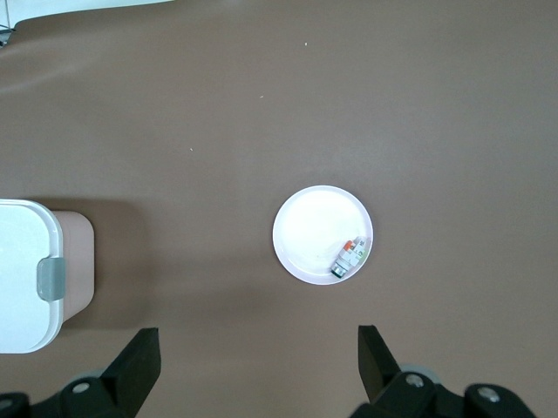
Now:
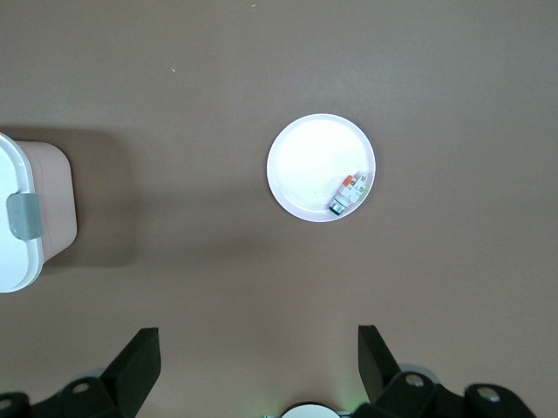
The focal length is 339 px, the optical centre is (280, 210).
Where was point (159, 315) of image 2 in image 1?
[166, 380]
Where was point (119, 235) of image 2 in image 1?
[132, 298]
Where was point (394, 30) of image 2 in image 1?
[382, 114]
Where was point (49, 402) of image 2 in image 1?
on the gripper
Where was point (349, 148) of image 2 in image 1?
[347, 215]
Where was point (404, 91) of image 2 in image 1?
[395, 164]
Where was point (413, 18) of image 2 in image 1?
[398, 105]
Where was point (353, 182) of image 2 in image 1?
[353, 247]
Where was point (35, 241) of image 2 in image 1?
[57, 302]
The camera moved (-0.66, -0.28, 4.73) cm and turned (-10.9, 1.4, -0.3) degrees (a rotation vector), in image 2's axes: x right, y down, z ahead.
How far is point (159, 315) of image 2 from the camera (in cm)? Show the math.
Match in image 1: (166, 380)
Lens distortion: small
Without the rotation = (166, 380) rotated by (10.9, -1.4, 0.3) degrees = (165, 306)
Disparity in y = 306 - 315 = -9 px, too small to triangulate
Depth ≈ 66.2 cm
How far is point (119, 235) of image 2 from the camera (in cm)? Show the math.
Match in image 1: (132, 298)
Lens distortion: small
Without the rotation = (132, 298) rotated by (10.9, -1.4, 0.3) degrees = (126, 231)
Disparity in x = 126 - 119 = 7 px, too small to triangulate
Depth ≈ 62.8 cm
